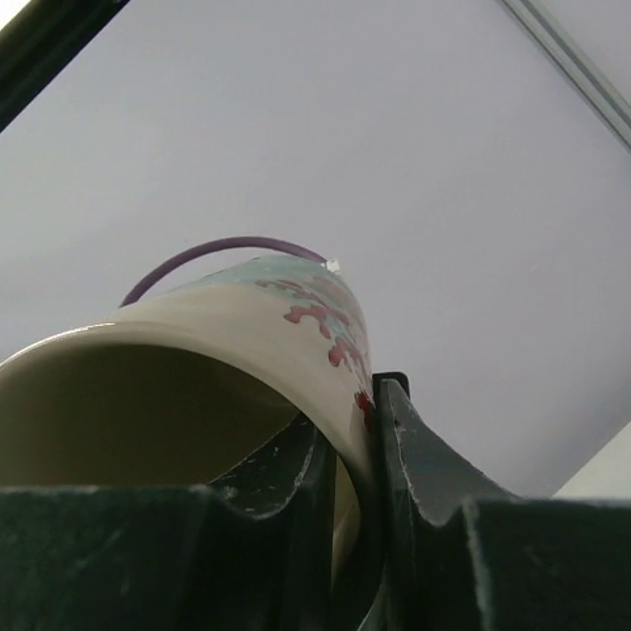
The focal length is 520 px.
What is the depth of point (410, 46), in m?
0.727
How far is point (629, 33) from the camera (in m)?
0.637
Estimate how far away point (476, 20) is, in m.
0.728
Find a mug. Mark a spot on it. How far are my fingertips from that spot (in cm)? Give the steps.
Where the fingertips would meet: at (360, 390), depth: about 14.9 cm
Mug: at (161, 393), depth: about 15.9 cm
Forward = object depth - fingertip depth = 15.9 - 14.9 = 1.0 cm
Right of the fingertips: about -6.2 cm
Down from the fingertips: about 0.3 cm
Total distance = sqrt(forward^2 + right^2 + down^2) = sqrt(1.0^2 + (-6.2)^2 + 0.3^2) = 6.3 cm
